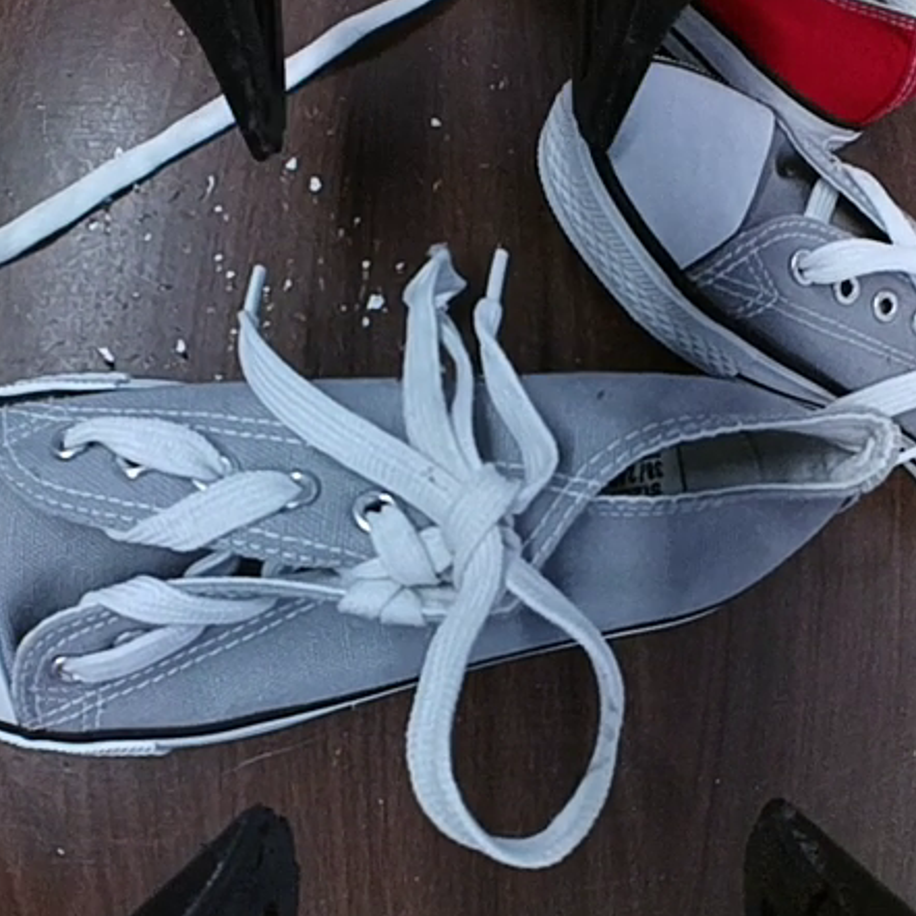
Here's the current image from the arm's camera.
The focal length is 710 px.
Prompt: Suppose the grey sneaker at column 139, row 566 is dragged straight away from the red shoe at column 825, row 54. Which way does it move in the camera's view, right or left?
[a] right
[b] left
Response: [b]

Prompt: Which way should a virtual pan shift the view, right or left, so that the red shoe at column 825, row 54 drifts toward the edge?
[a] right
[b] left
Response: [b]

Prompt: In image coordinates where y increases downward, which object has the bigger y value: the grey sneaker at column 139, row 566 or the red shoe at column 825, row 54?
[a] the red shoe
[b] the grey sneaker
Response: [b]

